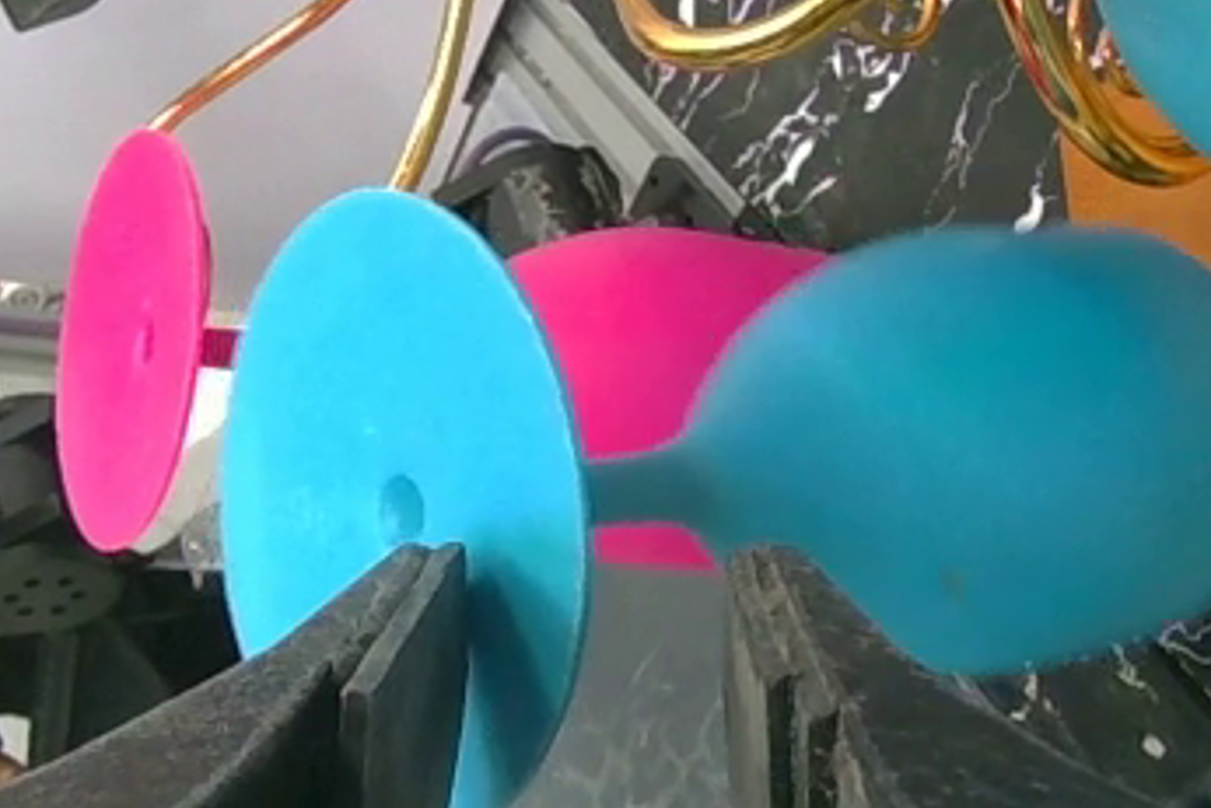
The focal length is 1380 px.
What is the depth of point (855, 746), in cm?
8.6
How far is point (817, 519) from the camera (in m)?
0.191
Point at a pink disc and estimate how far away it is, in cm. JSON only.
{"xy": [134, 341], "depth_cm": 24.8}
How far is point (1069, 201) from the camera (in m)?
0.501
